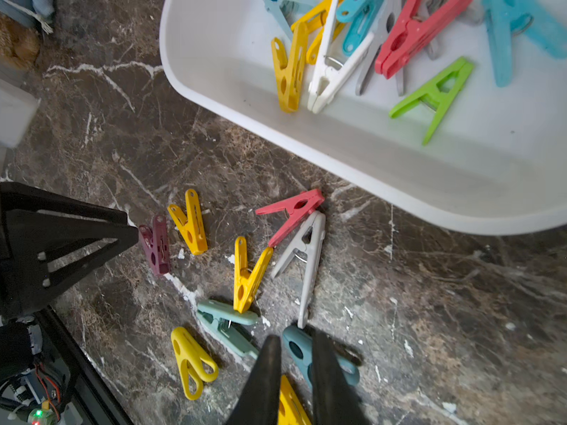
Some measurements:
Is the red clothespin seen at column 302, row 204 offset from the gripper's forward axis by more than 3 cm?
no
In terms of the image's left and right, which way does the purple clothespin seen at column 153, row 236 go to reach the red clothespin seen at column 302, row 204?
right
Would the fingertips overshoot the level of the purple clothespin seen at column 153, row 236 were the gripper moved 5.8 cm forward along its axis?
no
